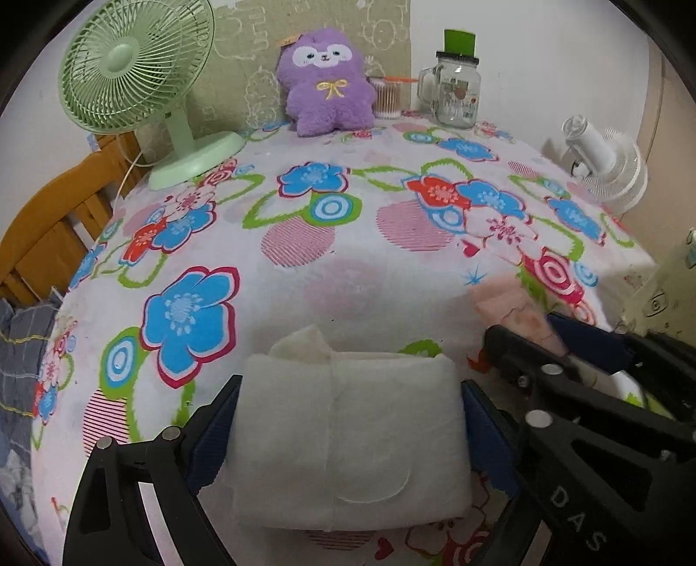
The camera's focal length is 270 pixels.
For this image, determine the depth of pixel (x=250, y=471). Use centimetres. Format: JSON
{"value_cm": 7.3}
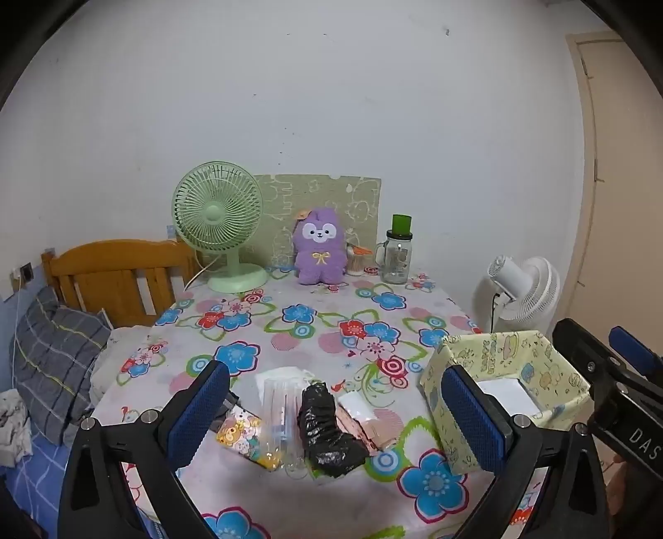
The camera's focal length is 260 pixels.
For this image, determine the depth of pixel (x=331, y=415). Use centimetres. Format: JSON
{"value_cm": 24.4}
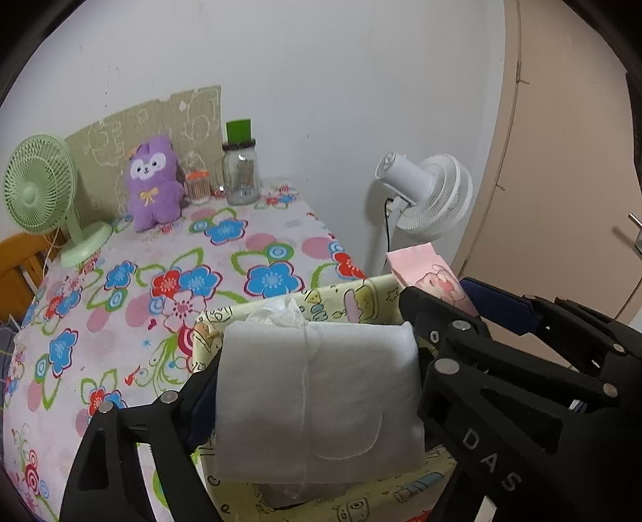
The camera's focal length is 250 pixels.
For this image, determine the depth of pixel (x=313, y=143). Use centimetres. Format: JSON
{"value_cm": 60.7}
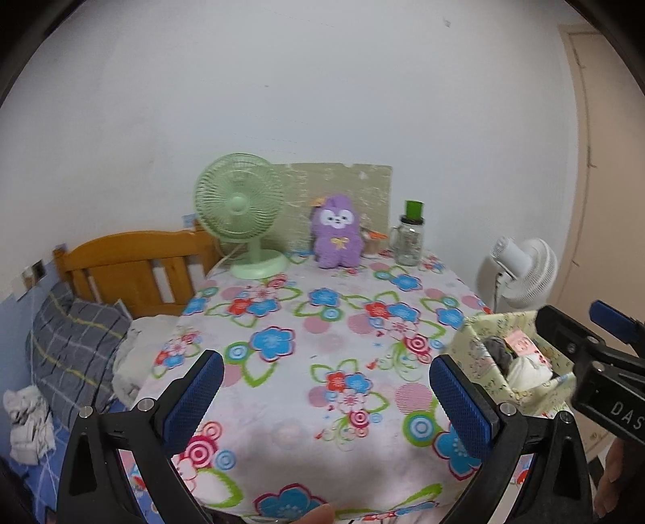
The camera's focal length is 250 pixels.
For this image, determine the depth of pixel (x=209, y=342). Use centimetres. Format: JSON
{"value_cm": 41.6}
